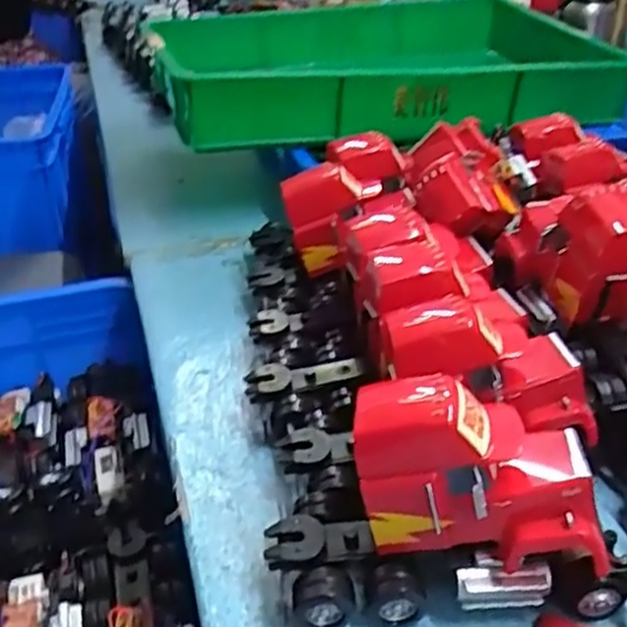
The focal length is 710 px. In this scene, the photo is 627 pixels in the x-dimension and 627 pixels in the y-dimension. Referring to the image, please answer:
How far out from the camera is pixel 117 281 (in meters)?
0.71

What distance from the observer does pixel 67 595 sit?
1.687 feet

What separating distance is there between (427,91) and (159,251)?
33.6 centimetres

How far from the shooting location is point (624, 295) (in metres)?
0.47

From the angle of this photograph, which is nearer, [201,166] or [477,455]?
[477,455]

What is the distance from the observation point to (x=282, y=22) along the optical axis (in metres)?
0.96

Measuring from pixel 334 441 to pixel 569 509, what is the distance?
15.7 cm

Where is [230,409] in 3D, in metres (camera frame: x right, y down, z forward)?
(-0.061, 0.072, 0.524)

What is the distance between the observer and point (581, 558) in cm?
36.8

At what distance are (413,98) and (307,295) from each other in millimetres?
302

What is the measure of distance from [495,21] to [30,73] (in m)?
0.95

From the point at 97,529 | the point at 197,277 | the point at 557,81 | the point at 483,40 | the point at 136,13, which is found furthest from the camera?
the point at 136,13

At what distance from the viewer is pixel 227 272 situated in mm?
700

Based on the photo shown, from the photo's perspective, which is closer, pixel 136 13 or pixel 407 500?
pixel 407 500

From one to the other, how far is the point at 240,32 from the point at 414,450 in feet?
2.43

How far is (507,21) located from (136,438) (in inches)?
29.24

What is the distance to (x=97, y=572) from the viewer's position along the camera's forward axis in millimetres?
543

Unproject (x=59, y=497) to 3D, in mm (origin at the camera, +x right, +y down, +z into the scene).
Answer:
(-202, 146, 561)

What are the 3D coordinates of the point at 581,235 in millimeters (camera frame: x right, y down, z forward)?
(178, -52, 470)

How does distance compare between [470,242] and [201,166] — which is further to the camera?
[201,166]

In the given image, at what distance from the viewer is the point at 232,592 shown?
396mm

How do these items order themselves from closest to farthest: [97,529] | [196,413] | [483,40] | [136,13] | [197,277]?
[196,413] < [97,529] < [197,277] < [483,40] < [136,13]

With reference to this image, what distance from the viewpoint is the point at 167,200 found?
855mm
